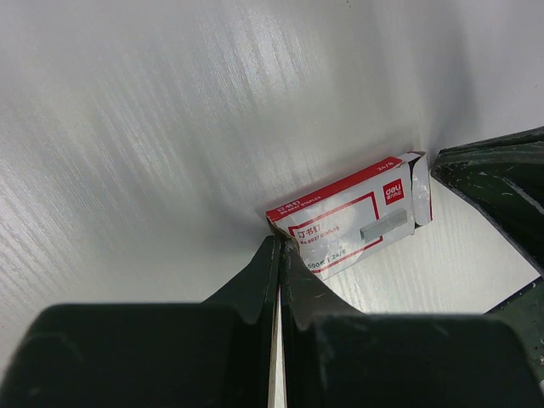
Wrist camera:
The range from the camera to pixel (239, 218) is 140 mm.
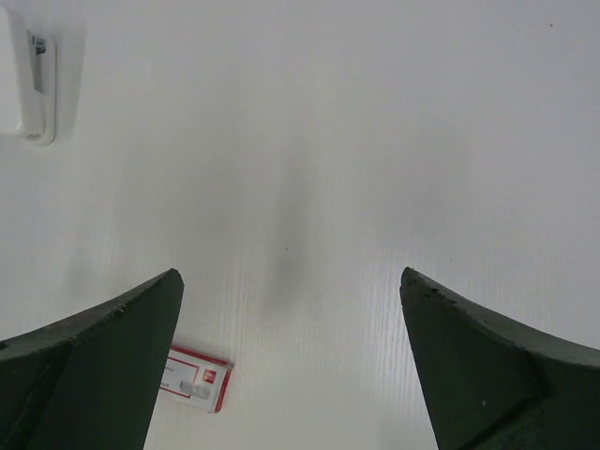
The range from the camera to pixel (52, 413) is 70 mm.
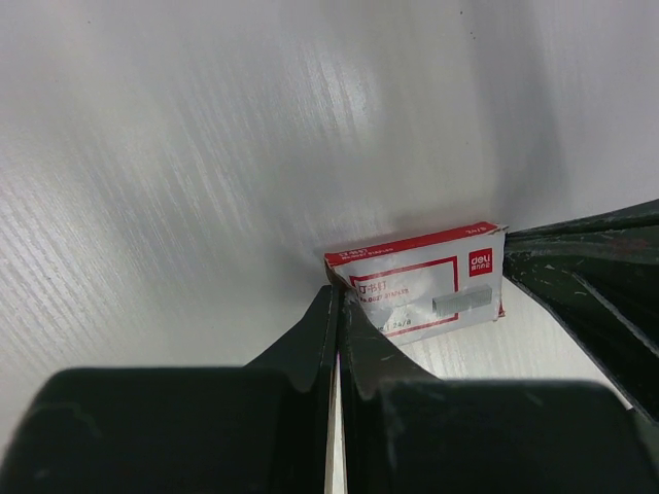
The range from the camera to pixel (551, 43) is 142 mm.
